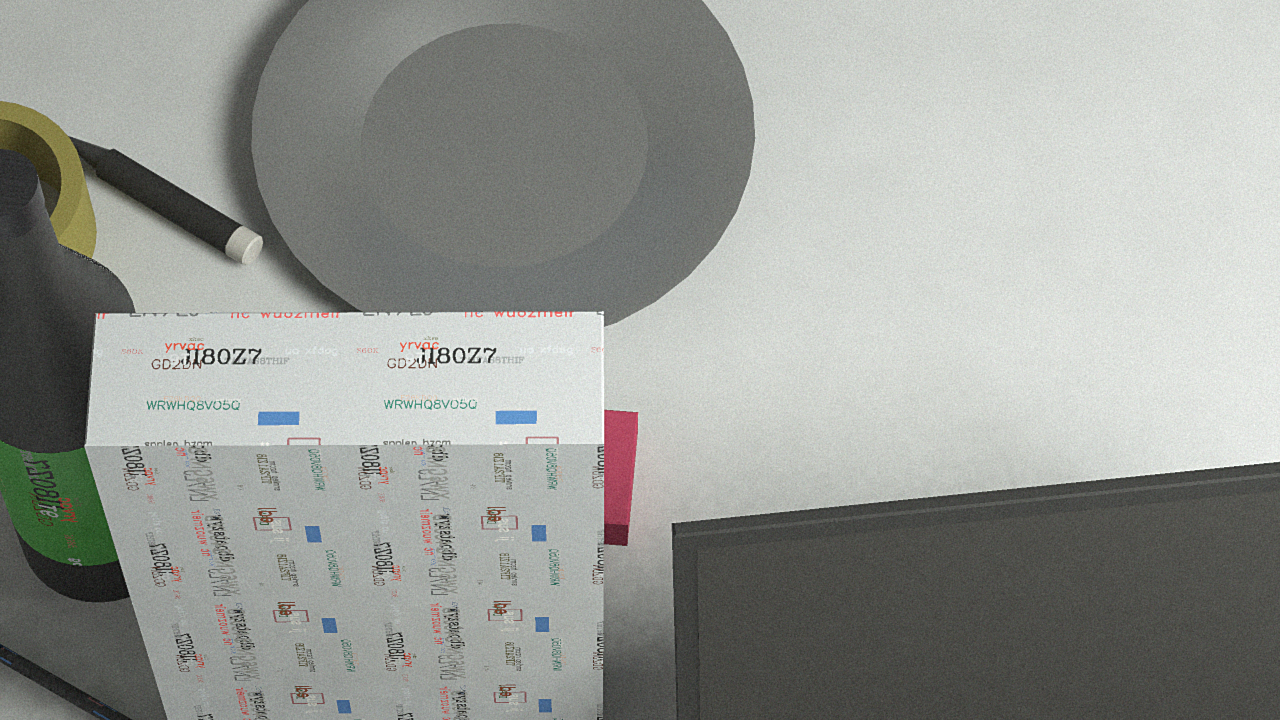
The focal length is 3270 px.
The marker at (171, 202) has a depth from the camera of 1.56 m.
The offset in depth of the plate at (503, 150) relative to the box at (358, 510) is 0.37 m.
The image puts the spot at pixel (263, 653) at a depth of 1.34 m.
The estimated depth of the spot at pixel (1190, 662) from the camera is 1.37 m.
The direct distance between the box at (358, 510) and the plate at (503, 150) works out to 0.40 m.
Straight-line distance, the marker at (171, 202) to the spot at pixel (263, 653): 0.30 m.
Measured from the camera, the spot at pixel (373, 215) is 1.57 m away.
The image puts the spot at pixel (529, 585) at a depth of 1.28 m.
